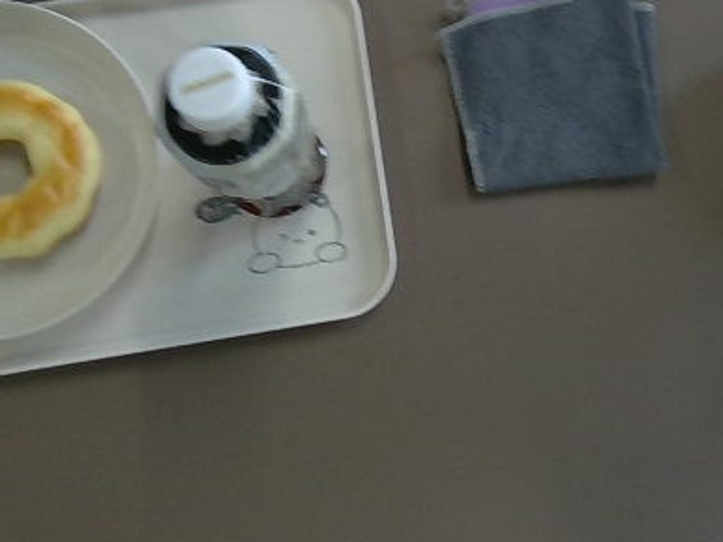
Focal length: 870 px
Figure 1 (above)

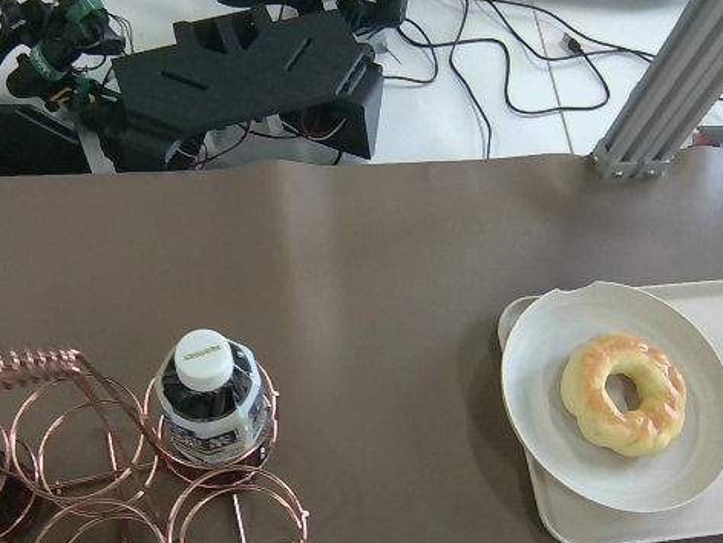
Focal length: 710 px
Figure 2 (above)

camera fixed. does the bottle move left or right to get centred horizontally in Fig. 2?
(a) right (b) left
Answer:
a
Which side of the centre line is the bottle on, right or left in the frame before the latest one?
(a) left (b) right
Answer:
a
